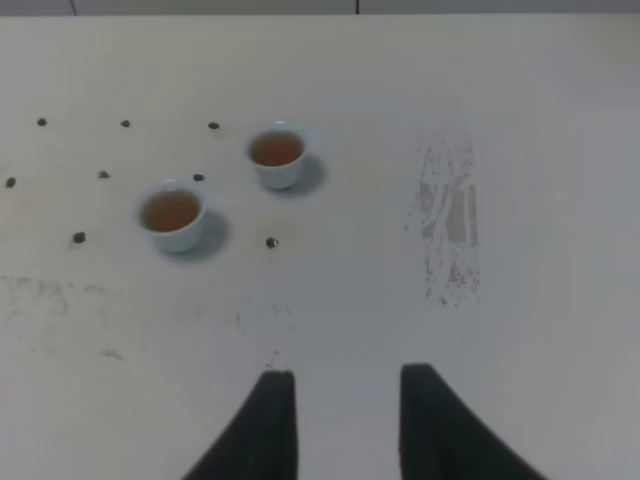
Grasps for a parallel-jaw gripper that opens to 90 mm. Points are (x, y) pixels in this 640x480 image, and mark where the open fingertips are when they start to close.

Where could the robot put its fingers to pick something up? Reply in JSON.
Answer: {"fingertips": [[128, 247], [226, 215]]}

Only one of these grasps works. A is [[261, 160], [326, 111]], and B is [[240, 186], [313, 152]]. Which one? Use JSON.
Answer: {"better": "B", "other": "finger_hits_object"}

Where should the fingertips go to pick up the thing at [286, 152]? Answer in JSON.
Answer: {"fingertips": [[234, 175], [324, 163]]}

